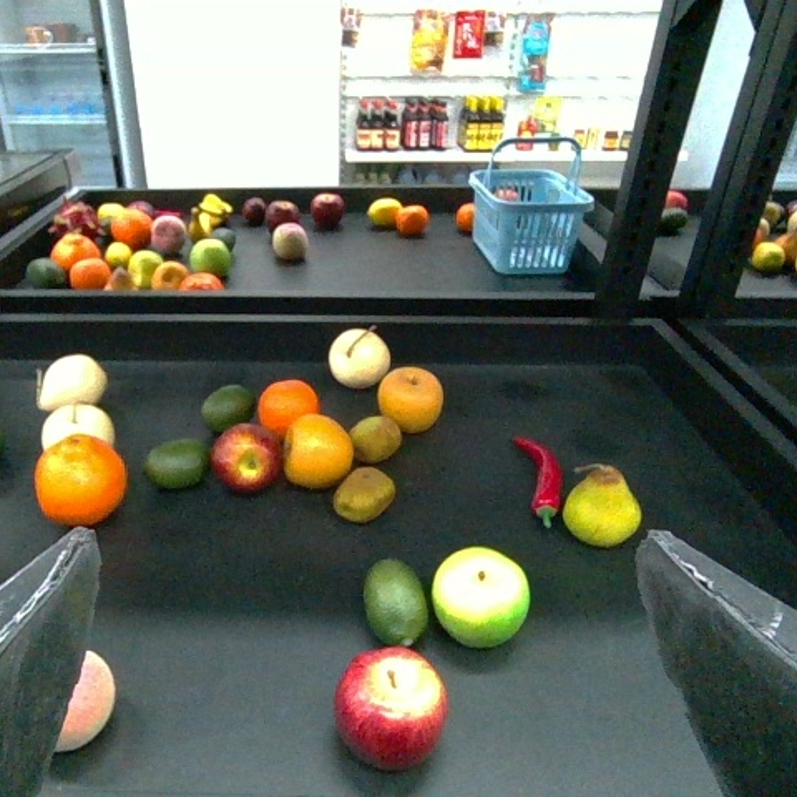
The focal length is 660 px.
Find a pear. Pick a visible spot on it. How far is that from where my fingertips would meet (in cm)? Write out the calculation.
Where the fingertips would meet: at (360, 555), depth ≈ 10.0 cm
Pear: at (603, 507), depth ≈ 67.9 cm
Ahead = object depth - fingertip depth = 67.9 - 10.0 = 57.9 cm
Right of the fingertips ≈ 29.7 cm
Down from the fingertips ≈ 8.1 cm
Total distance = sqrt(ahead^2 + right^2 + down^2) = sqrt(57.9^2 + 29.7^2 + 8.1^2) = 65.6 cm
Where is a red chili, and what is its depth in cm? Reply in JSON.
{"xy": [542, 479], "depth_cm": 76.7}
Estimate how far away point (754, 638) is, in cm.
7.6
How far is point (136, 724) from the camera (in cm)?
52.5
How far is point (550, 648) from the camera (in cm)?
58.2
